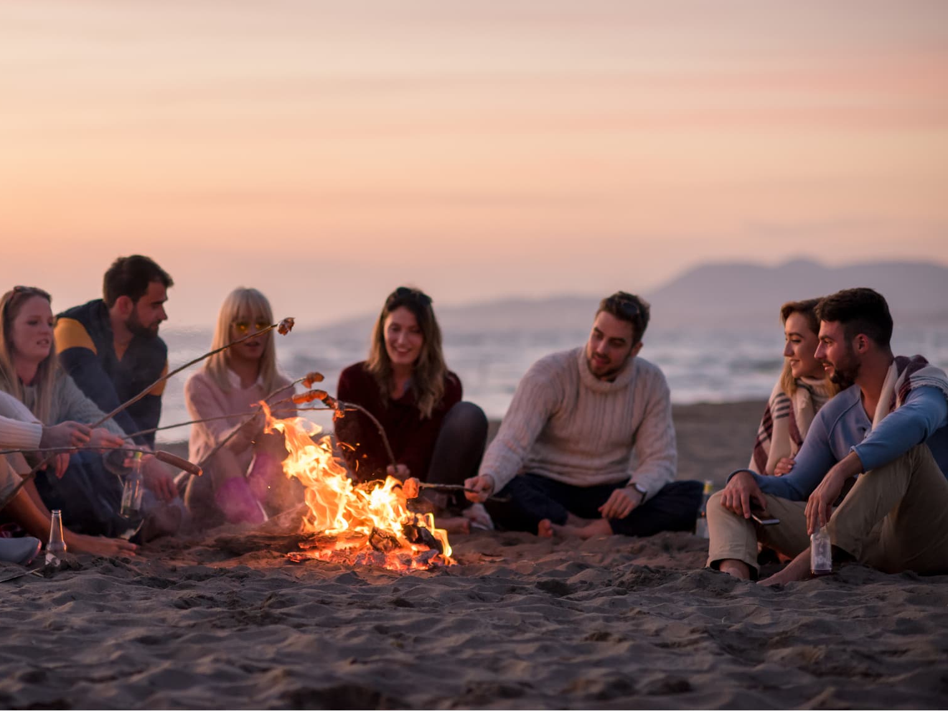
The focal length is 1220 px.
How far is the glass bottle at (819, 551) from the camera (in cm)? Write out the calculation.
Edges: (820, 527), (822, 575)
Actual size ≈ 21.4 cm
Size in pixels = √((822 − 820)² + (575 − 527)²) = 48 px
Distance = focal length × actual size ÷ size in pixels = 1220 × 21.4 ÷ 48 = 543.9 cm
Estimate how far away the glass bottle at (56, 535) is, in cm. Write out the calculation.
Edges: (60, 510), (52, 566)
Actual size ≈ 26.5 cm
Size in pixels = √((60 − 52)² + (566 − 510)²) = 57 px
Distance = focal length × actual size ÷ size in pixels = 1220 × 26.5 ÷ 57 = 567.2 cm
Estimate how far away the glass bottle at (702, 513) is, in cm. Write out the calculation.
Edges: (708, 480), (701, 538)
Actual size ≈ 33.9 cm
Size in pixels = √((708 − 701)² + (538 − 480)²) = 58 px
Distance = focal length × actual size ÷ size in pixels = 1220 × 33.9 ÷ 58 = 713.1 cm
